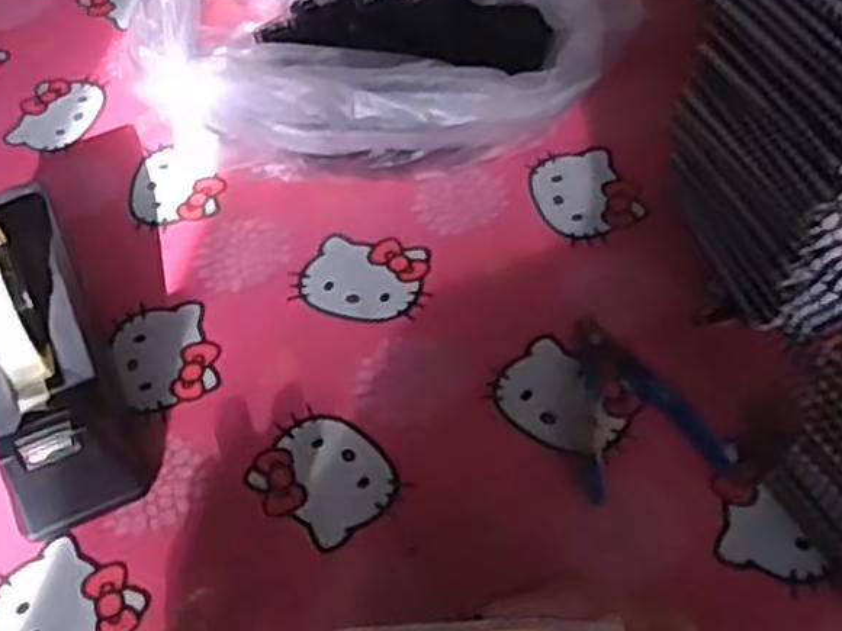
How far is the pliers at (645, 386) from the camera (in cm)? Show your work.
Edges: (590, 320), (590, 503)
Physical size across the view ≈ 10.9 cm
Apparent size = 503 - 320 = 183 px
Focal length ≈ 1010 px
Distance = focal length × physical size / apparent size = 1010 × 10.9 / 183 = 60.2 cm
